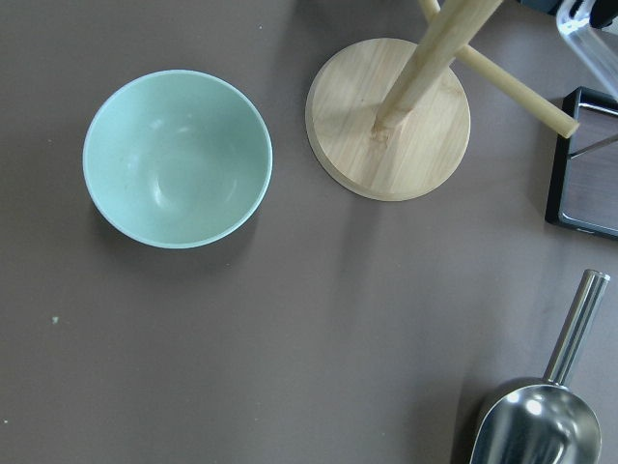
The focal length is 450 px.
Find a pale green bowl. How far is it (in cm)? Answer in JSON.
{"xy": [177, 159], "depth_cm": 37.0}
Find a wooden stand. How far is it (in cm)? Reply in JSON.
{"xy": [387, 118], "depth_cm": 37.8}
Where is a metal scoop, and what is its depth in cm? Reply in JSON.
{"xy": [542, 426], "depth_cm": 34.8}
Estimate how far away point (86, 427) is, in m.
0.35
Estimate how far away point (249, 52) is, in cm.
40.2
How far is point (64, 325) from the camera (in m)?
0.35
